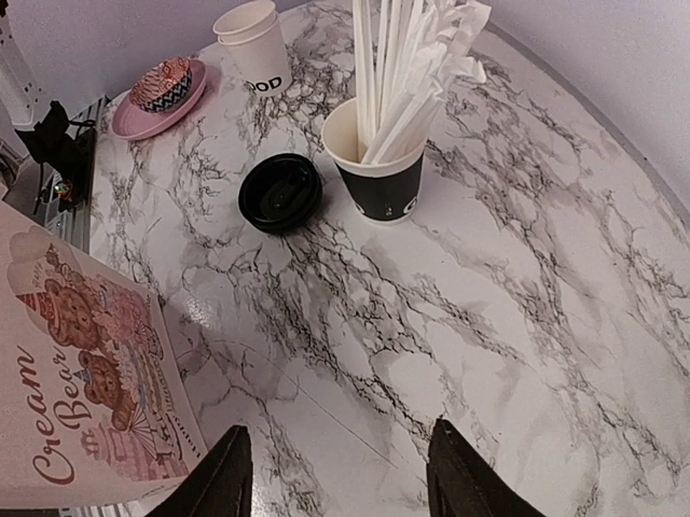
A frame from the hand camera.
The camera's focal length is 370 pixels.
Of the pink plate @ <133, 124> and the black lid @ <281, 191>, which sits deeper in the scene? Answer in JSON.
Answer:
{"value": "pink plate"}
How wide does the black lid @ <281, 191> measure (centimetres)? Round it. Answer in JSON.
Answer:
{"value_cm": 9}
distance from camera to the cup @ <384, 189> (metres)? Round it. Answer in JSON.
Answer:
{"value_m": 0.31}
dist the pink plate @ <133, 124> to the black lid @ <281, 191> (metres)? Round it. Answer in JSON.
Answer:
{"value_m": 0.38}
